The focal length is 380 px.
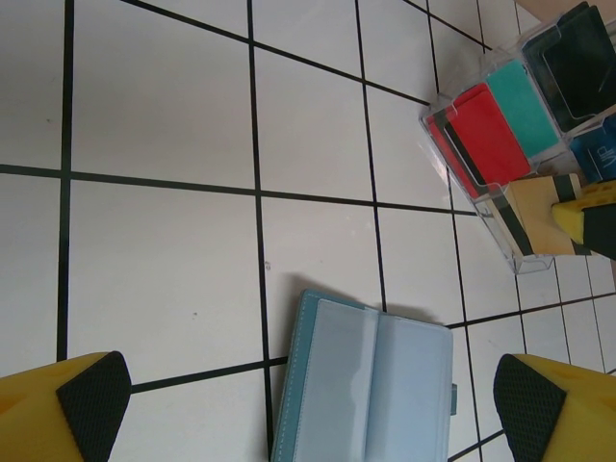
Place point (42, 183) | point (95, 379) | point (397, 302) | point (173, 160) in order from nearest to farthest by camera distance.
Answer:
point (95, 379)
point (42, 183)
point (173, 160)
point (397, 302)

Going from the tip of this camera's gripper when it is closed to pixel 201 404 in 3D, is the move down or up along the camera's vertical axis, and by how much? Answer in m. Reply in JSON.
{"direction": "down", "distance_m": 0.053}

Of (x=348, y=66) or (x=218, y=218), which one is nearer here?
(x=218, y=218)

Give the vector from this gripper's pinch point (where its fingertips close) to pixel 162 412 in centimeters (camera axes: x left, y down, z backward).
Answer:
(7.1, 5.2, -8.8)

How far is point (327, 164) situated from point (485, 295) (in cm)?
20.8

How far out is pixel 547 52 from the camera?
30.9 cm

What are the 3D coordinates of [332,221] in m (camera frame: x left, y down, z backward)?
(-0.018, -0.008, -0.261)

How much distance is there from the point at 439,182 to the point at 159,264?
0.251 meters

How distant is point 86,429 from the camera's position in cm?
7.7

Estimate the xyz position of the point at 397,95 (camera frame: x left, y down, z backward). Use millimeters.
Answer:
(-77, -117, -323)

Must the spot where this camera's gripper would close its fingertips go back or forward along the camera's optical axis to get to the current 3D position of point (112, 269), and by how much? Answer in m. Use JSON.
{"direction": "forward", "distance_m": 0.085}

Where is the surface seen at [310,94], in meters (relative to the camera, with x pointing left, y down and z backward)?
(-0.003, -0.097, -0.266)

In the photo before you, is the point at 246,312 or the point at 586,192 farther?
the point at 586,192

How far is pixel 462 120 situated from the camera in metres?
0.325

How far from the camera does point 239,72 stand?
0.235 metres

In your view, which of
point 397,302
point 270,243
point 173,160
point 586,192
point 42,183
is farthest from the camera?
point 586,192

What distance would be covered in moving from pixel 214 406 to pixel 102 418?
0.407 ft

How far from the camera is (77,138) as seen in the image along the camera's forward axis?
17.8cm

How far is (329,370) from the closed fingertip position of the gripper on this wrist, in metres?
0.147

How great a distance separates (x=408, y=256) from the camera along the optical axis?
0.301 m

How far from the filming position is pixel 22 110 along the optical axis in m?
0.167

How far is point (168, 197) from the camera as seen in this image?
0.199 meters

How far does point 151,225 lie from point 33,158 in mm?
58

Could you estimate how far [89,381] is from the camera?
7.8cm

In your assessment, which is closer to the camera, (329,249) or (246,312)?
(246,312)

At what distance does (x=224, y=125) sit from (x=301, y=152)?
0.182 feet

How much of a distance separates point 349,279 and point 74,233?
166 mm
